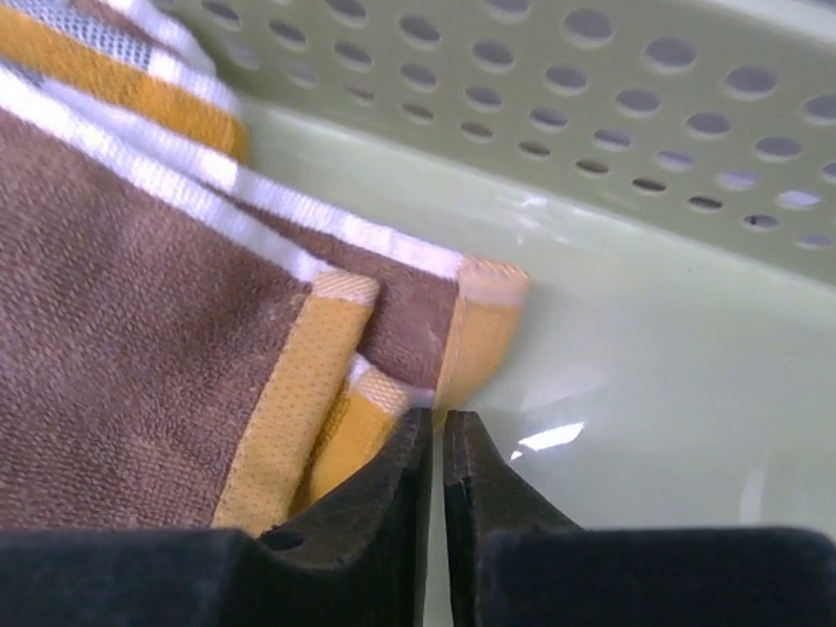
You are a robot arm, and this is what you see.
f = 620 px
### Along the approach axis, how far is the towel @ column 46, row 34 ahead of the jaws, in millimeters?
I'd say 60mm.

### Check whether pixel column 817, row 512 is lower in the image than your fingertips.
Yes.

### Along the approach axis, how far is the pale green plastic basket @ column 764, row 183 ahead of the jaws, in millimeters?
I'd say 34mm.

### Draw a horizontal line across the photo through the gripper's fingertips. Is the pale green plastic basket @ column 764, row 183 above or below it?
In the photo, the pale green plastic basket @ column 764, row 183 is above the gripper's fingertips.

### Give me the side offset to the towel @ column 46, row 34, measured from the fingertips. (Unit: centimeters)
About 8.7cm left.

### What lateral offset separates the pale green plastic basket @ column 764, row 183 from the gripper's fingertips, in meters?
0.073m right.

